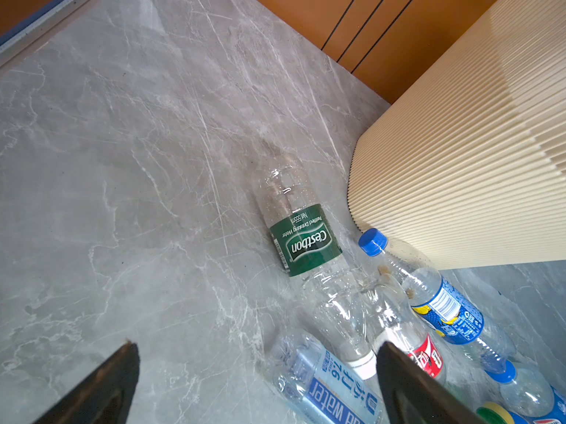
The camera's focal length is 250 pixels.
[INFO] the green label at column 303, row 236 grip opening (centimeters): 5.8
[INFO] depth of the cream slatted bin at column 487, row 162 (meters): 0.218
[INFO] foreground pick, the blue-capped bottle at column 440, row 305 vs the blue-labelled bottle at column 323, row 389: blue-labelled bottle
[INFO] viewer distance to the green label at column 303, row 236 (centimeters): 24.9
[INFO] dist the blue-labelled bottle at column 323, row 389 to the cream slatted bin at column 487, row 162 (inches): 9.2
